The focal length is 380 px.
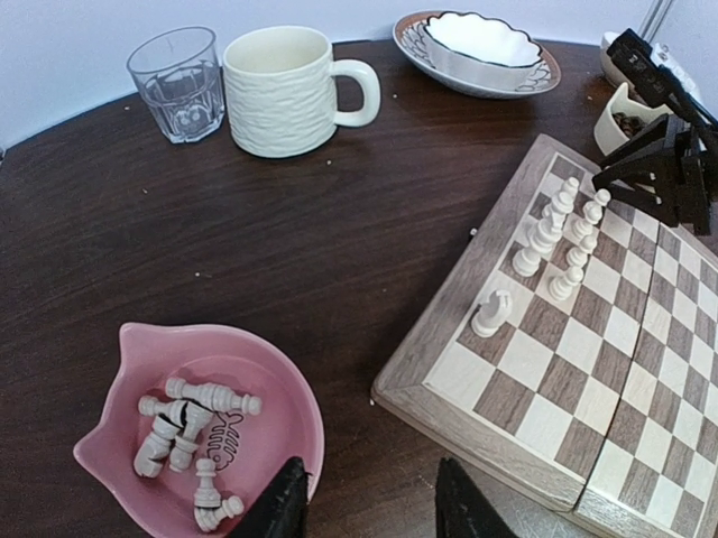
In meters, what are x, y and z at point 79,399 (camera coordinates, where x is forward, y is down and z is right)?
(0.204, 0.084, -0.205)

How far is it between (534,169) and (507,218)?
0.224ft

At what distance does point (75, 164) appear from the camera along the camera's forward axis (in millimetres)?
306

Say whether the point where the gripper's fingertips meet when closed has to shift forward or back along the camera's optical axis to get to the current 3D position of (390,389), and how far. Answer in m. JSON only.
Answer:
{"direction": "forward", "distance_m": 0.110}

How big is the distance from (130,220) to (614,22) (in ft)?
2.79

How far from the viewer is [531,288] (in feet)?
0.78

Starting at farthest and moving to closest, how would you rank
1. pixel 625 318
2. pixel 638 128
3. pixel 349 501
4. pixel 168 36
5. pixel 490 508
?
pixel 638 128 > pixel 168 36 > pixel 625 318 > pixel 349 501 > pixel 490 508

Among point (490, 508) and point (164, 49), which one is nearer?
point (490, 508)

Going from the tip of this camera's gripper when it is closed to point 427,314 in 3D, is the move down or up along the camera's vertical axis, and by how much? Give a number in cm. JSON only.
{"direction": "up", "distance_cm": 3.2}

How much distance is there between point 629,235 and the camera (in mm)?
268

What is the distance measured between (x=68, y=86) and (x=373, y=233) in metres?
0.44

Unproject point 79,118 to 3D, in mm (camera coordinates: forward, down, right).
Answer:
(344, -201, -361)

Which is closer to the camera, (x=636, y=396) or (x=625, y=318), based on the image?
(x=636, y=396)

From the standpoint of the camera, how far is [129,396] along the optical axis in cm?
18.3

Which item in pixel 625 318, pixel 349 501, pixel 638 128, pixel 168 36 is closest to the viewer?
pixel 349 501

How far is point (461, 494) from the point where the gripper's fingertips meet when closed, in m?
0.03

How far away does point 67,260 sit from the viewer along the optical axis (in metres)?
0.25

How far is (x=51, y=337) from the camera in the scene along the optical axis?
0.22m

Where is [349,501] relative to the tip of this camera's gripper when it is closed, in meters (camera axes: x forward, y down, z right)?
(0.101, 0.076, -0.013)

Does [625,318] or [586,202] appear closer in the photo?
[625,318]

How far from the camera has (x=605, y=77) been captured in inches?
17.91

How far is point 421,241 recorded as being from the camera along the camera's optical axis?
0.28 meters

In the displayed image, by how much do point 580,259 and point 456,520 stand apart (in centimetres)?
23.0

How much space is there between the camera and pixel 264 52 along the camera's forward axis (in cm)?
28.7

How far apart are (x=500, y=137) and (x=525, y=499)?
1.056 feet

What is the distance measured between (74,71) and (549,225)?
0.54m

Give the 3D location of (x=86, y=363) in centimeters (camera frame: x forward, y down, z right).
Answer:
(21.6, 6.0, -20.4)
